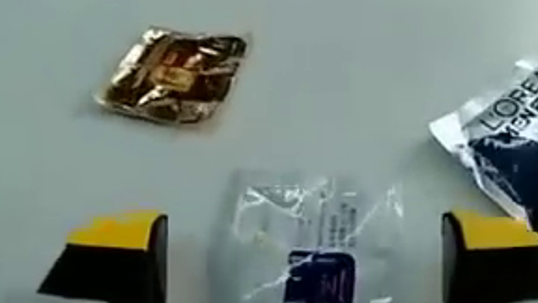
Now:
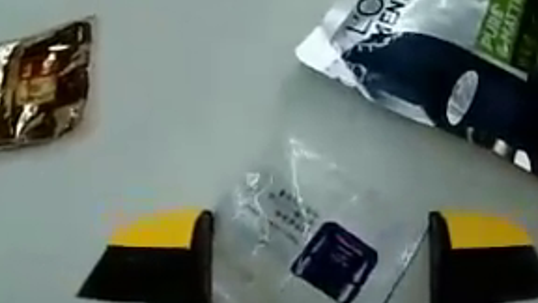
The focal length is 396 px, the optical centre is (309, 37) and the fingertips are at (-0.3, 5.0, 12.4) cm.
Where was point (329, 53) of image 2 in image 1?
[458, 137]
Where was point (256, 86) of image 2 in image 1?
[383, 145]
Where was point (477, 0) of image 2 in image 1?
out of view
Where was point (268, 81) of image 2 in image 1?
[395, 144]
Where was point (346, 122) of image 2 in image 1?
[453, 200]
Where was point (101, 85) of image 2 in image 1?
[237, 94]
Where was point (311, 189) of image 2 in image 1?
[382, 227]
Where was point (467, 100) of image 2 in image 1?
out of view
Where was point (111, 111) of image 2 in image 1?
[239, 119]
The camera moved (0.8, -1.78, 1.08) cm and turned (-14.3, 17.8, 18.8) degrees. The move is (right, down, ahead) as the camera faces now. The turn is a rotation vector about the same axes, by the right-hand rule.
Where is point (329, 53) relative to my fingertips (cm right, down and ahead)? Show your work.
Same point in image 1: (458, 137)
Lens distortion: too large to triangulate
Estimated depth ~ 15.8 cm
Right of the camera = (x - centre x) * depth / focal length = (329 - 309) * 15.8 / 396 = 0.8 cm
Down from the camera = (y - centre y) * depth / focal length = (53 - 37) * 15.8 / 396 = 0.6 cm
Offset = (right, down, depth) - fingertips = (0.8, 0.6, 15.8) - (-0.3, 5.0, 12.4) = (1.1, -4.4, 3.4) cm
Would the fingertips close on that exact spot? no
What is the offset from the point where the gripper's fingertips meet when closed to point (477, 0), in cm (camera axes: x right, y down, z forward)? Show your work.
Same point in image 1: out of view, so can't triangulate
Estimated depth ~ 17.0 cm
Right of the camera ~ 7.7 cm
Down from the camera ~ -1.7 cm
Offset = (right, down, depth) - fingertips = (7.7, -1.7, 17.0) - (-0.3, 5.0, 12.4) = (8.0, -6.7, 4.6) cm
Would the fingertips close on that exact spot? no
